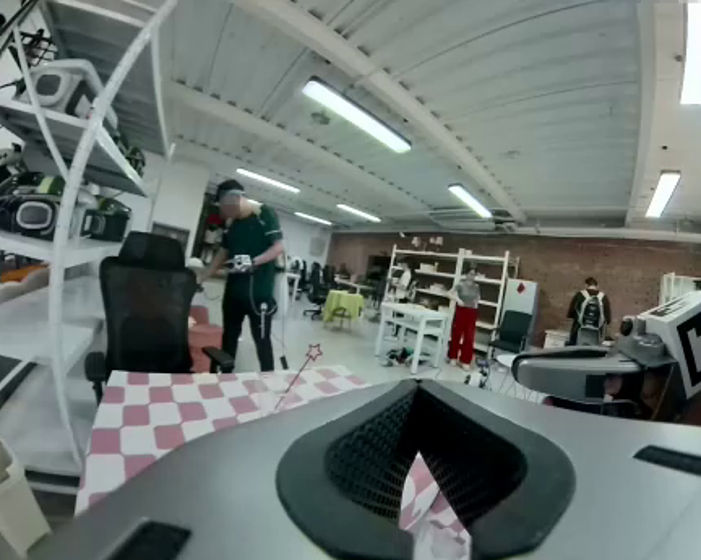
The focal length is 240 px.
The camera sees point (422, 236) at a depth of 5.37 m.
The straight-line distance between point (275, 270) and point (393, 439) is 2.01 m.
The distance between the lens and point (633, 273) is 2.28 m.
